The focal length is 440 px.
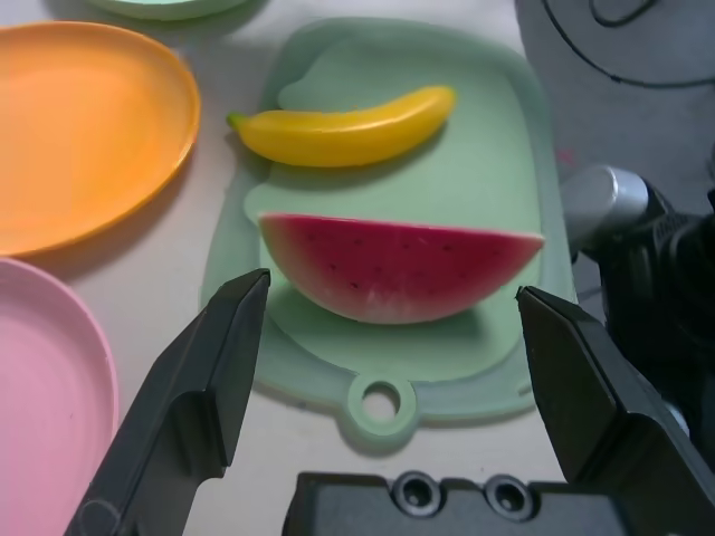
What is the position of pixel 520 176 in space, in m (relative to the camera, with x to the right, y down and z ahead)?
(0.114, -0.066, 0.309)

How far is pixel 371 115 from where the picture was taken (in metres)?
0.290

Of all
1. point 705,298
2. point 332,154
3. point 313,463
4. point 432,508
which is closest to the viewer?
point 432,508

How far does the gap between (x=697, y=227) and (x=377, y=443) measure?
43.8 cm

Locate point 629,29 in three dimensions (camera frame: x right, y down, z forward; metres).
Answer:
(1.064, -0.946, 1.713)

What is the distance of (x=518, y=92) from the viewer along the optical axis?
349mm

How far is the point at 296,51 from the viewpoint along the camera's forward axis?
35.9 cm

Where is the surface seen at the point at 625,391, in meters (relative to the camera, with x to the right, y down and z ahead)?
(0.049, 0.022, 0.080)

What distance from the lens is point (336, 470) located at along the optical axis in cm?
21.2

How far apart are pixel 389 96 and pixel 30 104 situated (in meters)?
0.256

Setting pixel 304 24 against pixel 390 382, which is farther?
pixel 304 24

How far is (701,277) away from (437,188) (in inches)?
12.43

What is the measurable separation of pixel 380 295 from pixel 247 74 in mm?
231

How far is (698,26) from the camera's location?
1.717 meters

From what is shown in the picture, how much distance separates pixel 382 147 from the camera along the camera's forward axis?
0.294 m

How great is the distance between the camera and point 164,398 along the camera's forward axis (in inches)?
3.00

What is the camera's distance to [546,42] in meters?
1.687

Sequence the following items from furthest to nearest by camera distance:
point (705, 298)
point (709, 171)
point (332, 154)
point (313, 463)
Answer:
point (709, 171) > point (705, 298) > point (332, 154) > point (313, 463)

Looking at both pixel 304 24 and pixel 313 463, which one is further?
pixel 304 24

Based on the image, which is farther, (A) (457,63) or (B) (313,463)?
(A) (457,63)

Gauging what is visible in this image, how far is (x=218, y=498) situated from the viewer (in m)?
0.204

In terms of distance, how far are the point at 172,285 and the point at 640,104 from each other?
176.9cm

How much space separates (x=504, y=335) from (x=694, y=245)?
12.96 inches
